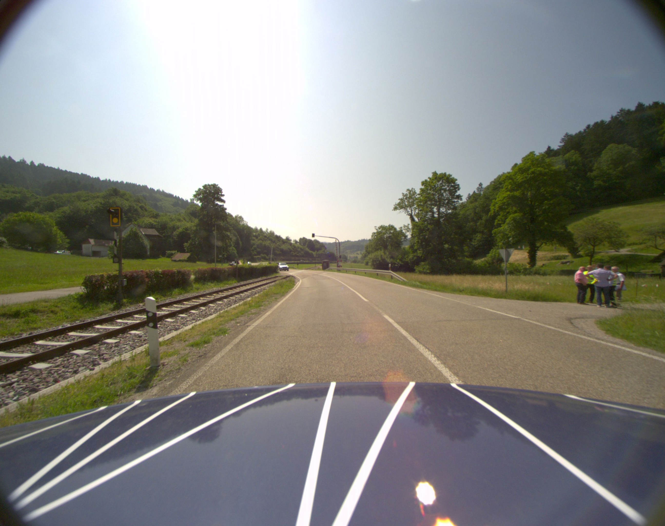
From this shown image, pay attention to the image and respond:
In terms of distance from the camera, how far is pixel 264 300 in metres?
11.1

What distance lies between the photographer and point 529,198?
4272 cm

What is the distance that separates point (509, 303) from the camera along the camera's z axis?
909cm

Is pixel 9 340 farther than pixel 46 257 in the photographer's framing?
No

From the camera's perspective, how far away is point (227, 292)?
49.9 ft

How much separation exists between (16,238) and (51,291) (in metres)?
93.2

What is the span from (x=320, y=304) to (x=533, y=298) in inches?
404

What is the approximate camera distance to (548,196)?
127 feet

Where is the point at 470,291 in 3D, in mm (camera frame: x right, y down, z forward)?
(7575, 1456, 12930)

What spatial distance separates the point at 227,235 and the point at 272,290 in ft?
245

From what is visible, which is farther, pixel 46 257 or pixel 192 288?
pixel 46 257

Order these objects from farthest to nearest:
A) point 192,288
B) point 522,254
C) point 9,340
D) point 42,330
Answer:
point 522,254, point 192,288, point 42,330, point 9,340

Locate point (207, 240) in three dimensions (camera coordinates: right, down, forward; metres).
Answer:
(-39.94, -8.07, 73.63)

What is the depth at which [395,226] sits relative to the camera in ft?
193

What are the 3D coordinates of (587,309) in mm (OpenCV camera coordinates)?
(9641, 1651, 8871)

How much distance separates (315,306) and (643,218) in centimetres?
10496

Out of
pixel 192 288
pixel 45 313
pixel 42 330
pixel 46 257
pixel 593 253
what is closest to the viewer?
pixel 42 330

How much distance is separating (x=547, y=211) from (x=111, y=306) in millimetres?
57371

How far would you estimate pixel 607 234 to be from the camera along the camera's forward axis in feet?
146

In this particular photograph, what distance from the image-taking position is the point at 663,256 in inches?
1068

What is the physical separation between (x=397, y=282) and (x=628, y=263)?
2092 inches

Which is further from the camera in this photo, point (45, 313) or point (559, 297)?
point (559, 297)

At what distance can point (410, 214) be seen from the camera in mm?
53083
